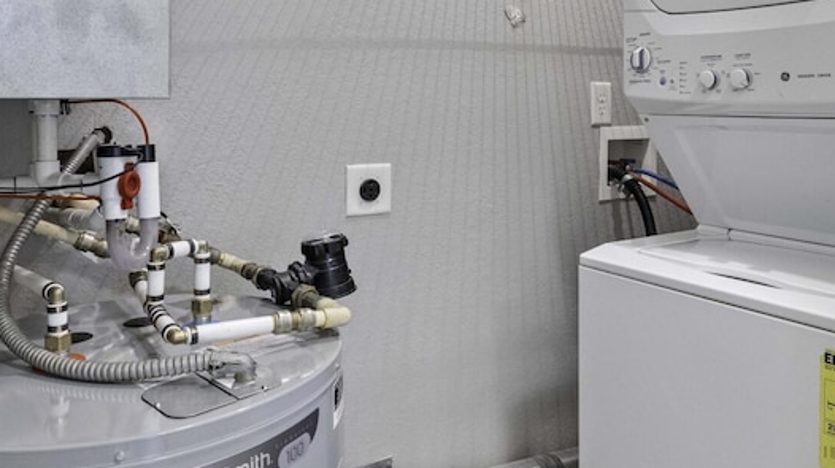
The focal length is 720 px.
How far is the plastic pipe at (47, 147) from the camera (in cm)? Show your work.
Edge pixels: (43, 99), (43, 184)
Real size ≈ 11.1 cm
Size in pixels = 184 − 99 = 85 px
Distance from the camera = focal length × real size ÷ size in pixels = 720 × 11.1 ÷ 85 = 94.0 cm
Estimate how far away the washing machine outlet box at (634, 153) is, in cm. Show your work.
Edge pixels: (613, 125), (613, 202)
Real size ≈ 21.9 cm
Size in pixels = 202 − 125 = 77 px
Distance from the camera = focal length × real size ÷ size in pixels = 720 × 21.9 ÷ 77 = 204.8 cm
